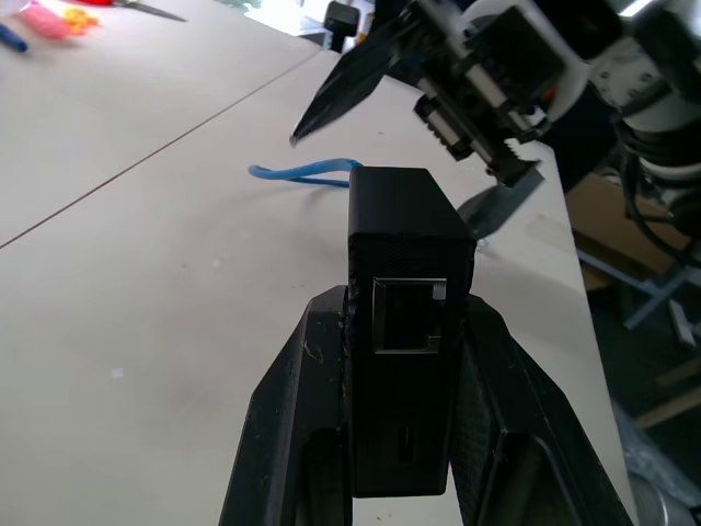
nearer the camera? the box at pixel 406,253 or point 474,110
The box at pixel 406,253
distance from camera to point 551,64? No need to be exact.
About 17 cm
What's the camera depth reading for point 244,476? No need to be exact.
About 6 cm
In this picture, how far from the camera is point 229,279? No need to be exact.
About 26 cm
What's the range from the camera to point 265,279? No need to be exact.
About 27 cm
